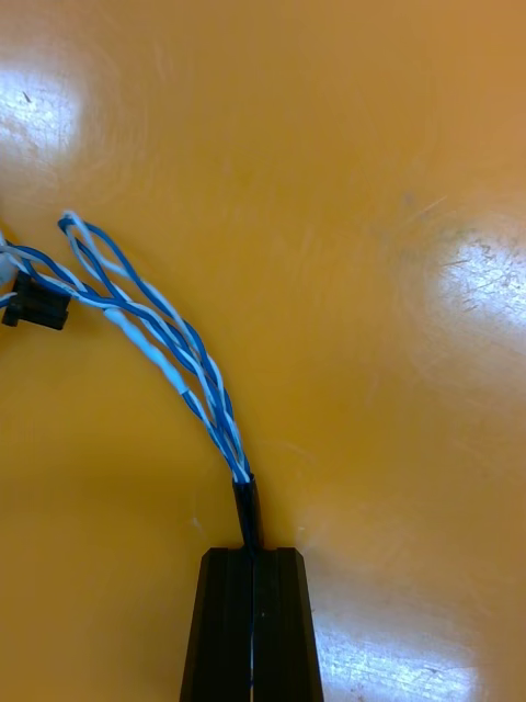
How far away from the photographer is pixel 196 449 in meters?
0.093

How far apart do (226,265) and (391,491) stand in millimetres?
62

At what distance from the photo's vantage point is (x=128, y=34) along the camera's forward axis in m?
0.078

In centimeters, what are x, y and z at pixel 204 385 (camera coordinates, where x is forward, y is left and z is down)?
(9.0, 1.0, 0.7)

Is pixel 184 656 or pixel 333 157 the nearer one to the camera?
pixel 333 157

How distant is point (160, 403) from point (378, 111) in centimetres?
7.2

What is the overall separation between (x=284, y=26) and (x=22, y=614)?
13.6cm

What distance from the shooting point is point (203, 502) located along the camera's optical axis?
0.096m

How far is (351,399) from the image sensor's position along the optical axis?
0.092m

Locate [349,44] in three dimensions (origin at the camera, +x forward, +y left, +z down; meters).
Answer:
(0.079, -0.018, -0.057)

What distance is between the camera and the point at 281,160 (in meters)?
0.083

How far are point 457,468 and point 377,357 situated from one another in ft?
0.106

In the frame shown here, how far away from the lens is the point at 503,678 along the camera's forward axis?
107mm

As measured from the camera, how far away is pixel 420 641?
0.105 metres

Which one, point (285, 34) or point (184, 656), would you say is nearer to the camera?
point (285, 34)

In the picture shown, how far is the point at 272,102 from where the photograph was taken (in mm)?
81

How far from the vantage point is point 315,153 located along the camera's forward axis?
83 mm

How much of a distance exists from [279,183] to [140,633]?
106mm

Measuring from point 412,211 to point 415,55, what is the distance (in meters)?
0.028

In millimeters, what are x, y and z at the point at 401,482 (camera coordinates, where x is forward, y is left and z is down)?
(96, -33, 29)
